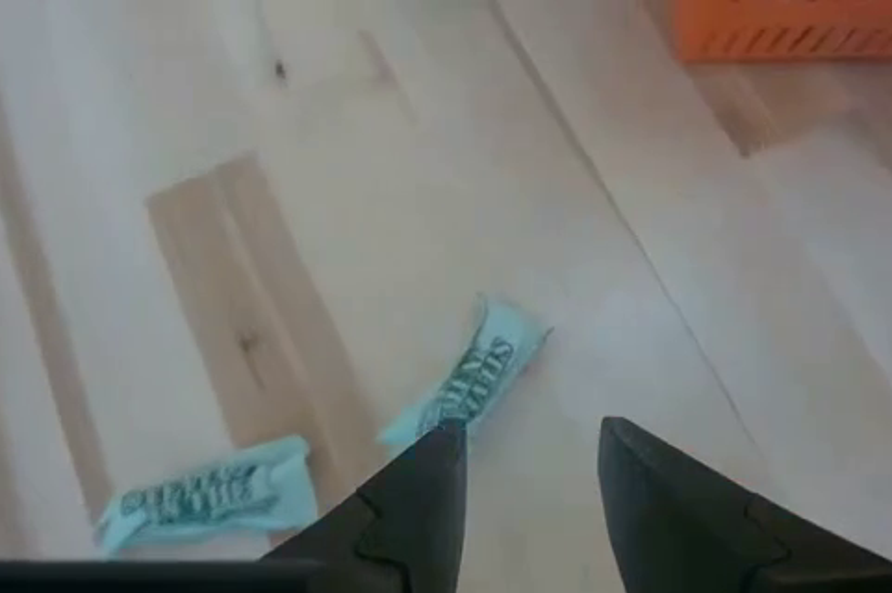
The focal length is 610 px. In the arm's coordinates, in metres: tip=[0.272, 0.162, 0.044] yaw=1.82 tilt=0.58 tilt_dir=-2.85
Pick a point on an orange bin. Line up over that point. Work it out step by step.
Orange bin: at (724, 28)
Going straight down, the gripper lands at: (521, 454)
Offset right in the picture ≈ 0.062 m
Offset up in the picture ≈ 0.122 m
Picture right, in the arm's axes = (cos(yaw), sin(yaw)) = (cos(1.82), sin(1.82)) = (-0.247, 0.969)
Picture up, in the arm's axes = (-sin(yaw), cos(yaw)) = (-0.969, -0.247)
Move = offset right × picture right + offset up × picture up = 0.062 × (-0.247, 0.969) + 0.122 × (-0.969, -0.247) = (-0.134, 0.030) m
New position = tip + move = (0.272, 0.162) + (-0.134, 0.030) = (0.138, 0.192) m
Length of the move = √((-0.134)² + 0.030²) = 0.137 m
Lined up to begin with (within 0.02 m)? 0.137 ≥ 0.02, so no
